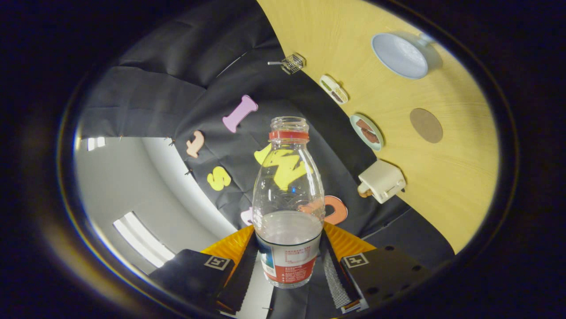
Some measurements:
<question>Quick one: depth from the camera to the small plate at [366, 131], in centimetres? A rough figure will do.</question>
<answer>52</answer>
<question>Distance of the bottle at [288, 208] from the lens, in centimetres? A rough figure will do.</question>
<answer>9</answer>
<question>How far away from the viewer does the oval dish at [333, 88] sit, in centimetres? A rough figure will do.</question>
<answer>49</answer>
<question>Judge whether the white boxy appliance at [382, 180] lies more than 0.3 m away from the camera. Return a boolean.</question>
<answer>true</answer>
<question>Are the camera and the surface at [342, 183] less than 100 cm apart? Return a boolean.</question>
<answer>true</answer>
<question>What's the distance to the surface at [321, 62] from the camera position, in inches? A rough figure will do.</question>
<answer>15</answer>
